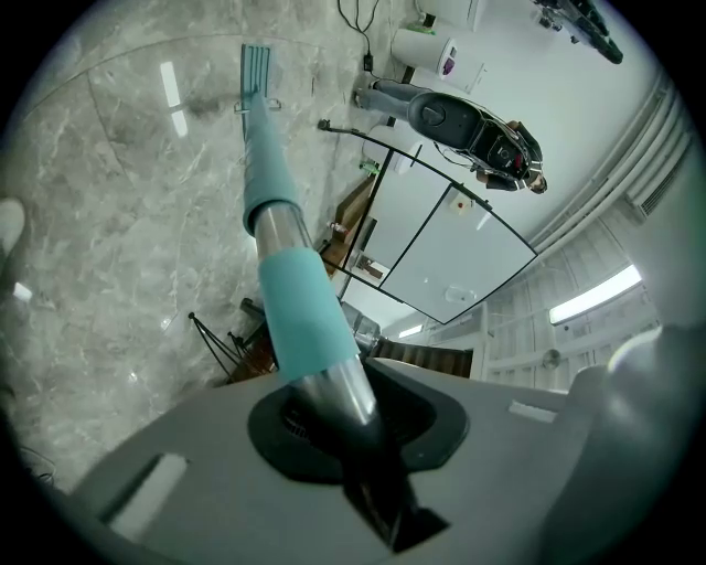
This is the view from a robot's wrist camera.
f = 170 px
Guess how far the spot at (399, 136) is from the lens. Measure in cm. The spot at (399, 136) sits about 132.4 cm away.
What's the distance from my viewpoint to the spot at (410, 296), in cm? Close to 169.7 cm.
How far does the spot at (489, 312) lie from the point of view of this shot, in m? Roughly 2.308 m.
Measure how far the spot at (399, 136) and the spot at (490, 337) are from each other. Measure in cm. Roughly 296.4 cm in a straight line.
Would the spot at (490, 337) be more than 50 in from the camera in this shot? yes
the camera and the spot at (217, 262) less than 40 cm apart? no
